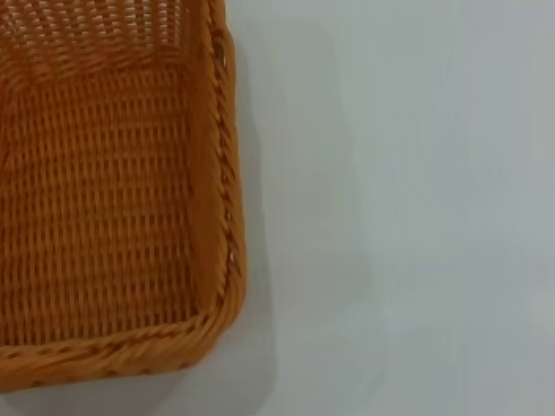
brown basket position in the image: column 48, row 159
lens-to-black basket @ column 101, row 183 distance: Not in view.
